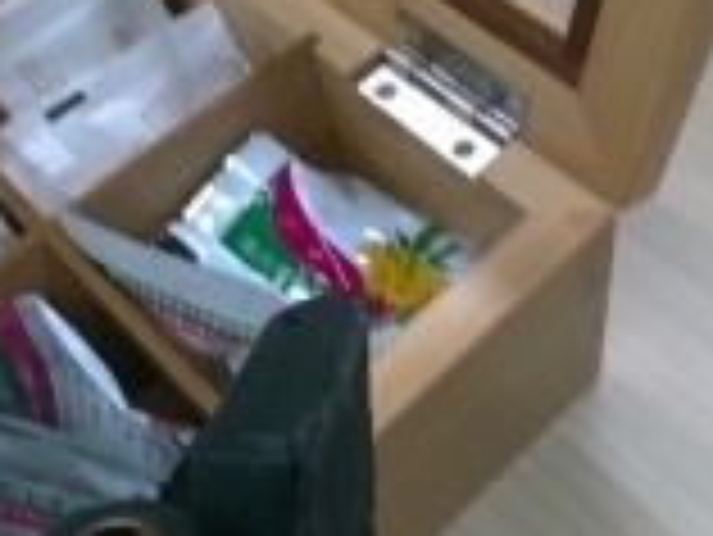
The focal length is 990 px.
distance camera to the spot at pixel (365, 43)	0.221 m
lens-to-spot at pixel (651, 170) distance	0.187 m
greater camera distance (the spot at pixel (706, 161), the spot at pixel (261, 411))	The spot at pixel (706, 161)
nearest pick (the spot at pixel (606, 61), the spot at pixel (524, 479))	The spot at pixel (606, 61)
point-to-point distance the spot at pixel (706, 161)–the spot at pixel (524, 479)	0.111 m
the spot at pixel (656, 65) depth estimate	0.168 m
